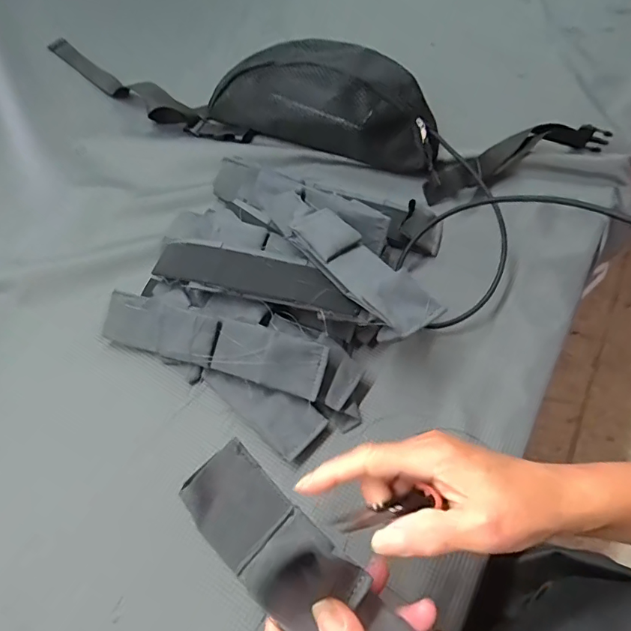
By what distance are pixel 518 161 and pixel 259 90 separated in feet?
1.065

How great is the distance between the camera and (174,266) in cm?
41.7

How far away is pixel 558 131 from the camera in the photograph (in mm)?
581

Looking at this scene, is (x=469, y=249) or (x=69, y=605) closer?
(x=69, y=605)

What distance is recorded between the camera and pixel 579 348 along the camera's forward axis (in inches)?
55.90

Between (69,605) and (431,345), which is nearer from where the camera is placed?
(69,605)

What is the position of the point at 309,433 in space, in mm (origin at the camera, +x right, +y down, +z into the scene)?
(-5, 96, 382)

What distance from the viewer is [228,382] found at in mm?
404

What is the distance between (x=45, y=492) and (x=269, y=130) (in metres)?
0.461

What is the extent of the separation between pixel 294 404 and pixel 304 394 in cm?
1.5

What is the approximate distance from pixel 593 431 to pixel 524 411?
3.214 feet

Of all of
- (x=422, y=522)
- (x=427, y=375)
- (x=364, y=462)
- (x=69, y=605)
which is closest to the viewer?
(x=422, y=522)

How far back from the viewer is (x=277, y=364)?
1.256ft

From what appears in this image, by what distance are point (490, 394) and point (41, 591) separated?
0.387 metres

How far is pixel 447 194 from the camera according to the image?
53.9 cm

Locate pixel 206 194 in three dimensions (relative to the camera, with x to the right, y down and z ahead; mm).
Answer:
(-122, -135, 521)

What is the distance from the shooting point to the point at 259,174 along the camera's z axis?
0.497 meters

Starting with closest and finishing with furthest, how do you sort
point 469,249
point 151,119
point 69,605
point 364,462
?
point 364,462
point 69,605
point 469,249
point 151,119

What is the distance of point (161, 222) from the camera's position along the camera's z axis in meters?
0.480

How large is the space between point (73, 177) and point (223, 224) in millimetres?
214

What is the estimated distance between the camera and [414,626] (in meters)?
0.245

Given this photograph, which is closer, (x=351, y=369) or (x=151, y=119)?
(x=351, y=369)

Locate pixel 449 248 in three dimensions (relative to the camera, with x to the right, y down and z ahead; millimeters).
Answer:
(144, -72, 502)
